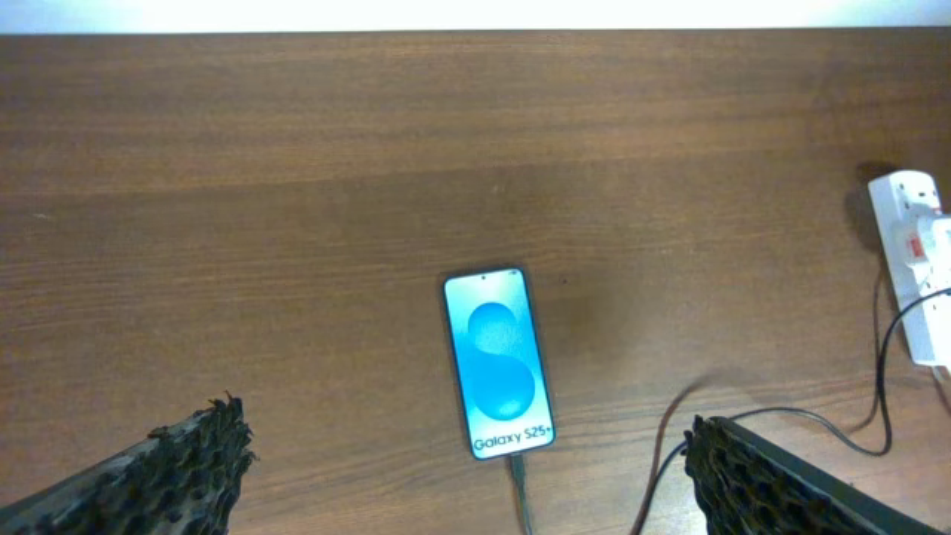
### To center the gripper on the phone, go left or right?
right

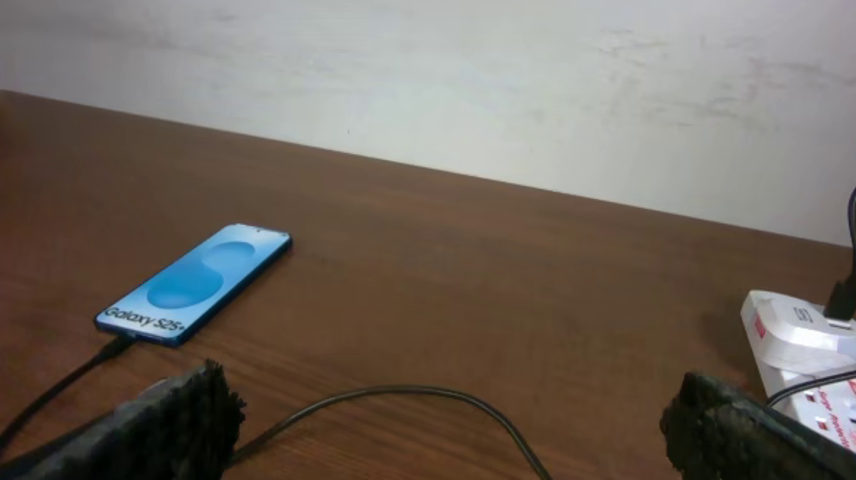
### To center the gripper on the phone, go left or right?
left

